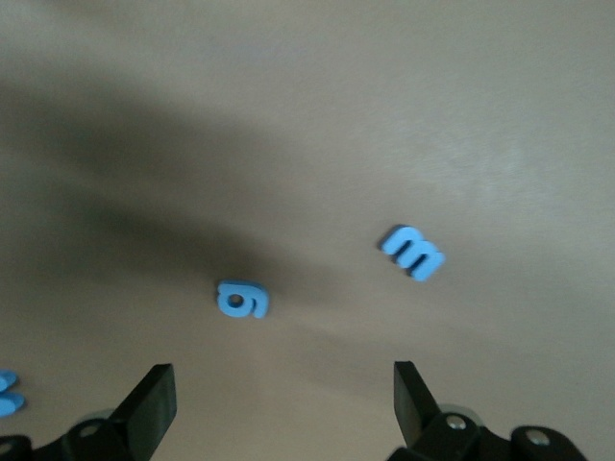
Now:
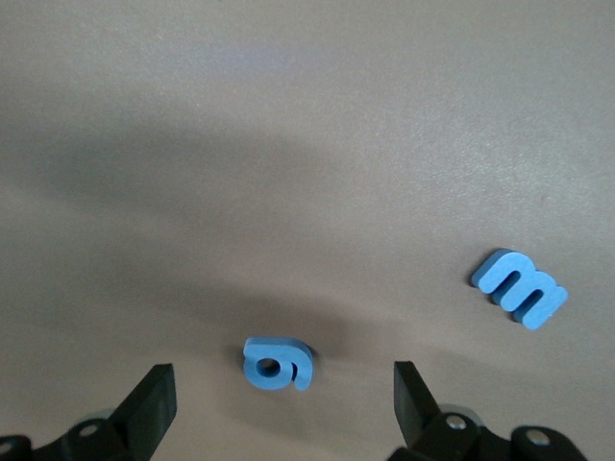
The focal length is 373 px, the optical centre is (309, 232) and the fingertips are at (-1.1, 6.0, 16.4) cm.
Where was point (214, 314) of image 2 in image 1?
[197, 260]
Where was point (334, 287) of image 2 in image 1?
[285, 246]
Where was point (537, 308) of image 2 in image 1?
[424, 267]
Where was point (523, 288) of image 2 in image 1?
[414, 252]
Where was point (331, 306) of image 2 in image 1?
[282, 259]
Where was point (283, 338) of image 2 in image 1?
[248, 281]
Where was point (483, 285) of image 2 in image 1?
[388, 249]
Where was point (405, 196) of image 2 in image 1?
[336, 182]
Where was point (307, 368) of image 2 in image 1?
[264, 302]
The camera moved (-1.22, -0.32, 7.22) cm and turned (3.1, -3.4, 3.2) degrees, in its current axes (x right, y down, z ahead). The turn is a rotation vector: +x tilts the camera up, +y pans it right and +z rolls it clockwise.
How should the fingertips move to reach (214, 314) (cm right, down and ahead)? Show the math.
Match in image 1: (197, 260)
Lens distortion: small
Corrected for the turn = (197, 260) rotated by (-3.1, 3.4, -3.2) degrees = (222, 285)
Shift in y = 285 - 314 = -29 px
Pixels from centre = 285 - 232 = 53 px
Depth = (focal length · move down - pixels from centre · move ahead) / shift = (373 · (-0.32) - 53 · 7.22) / (-29) = (-119.36 - 382.66) / (-29) = -502.02 / (-29) = 17.3 cm
Right of the camera = (x - centre x) · depth / focal length = (214 - 309) · 17.3 / 373 = -4.4 cm
Down from the camera = (y - centre y) · depth / focal length = (314 - 232) · 17.3 / 373 = 3.8 cm
Offset = (right, down, depth) - fingertips = (-4.4, 3.8, 17.3) - (-1.1, 6.0, 16.4) = (-3.3, -2.2, 0.9) cm
Is that point where the fingertips would close? no
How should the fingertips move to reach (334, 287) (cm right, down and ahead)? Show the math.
Match in image 1: (285, 246)
Lens distortion: small
Corrected for the turn = (285, 246) rotated by (-3.1, 3.4, -3.2) degrees = (308, 267)
Shift in x = 308 - 334 = -26 px
Pixels from centre = 308 - 309 = -1 px
Depth = (focal length · move right - pixels from centre · move ahead) / shift = (373 · (-1.22) - (-1) · 7.22) / (-26) = (-455.06 - (-7.22)) / (-26) = -447.84 / (-26) = 17.2 cm
Right of the camera = (x - centre x) · depth / focal length = (334 - 309) · 17.2 / 373 = 1.2 cm
Down from the camera = (y - centre y) · depth / focal length = (287 - 232) · 17.2 / 373 = 2.5 cm
Offset = (right, down, depth) - fingertips = (1.2, 2.5, 17.2) - (-1.1, 6.0, 16.4) = (2.3, -3.5, 0.8) cm
Is that point where the fingertips would close? no
